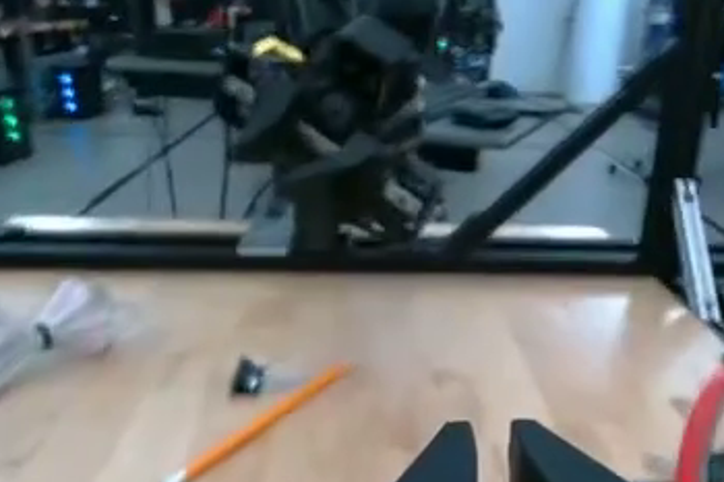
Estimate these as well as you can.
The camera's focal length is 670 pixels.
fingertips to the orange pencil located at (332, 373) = 0.400 m
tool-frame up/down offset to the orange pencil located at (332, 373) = down by 0.150 m
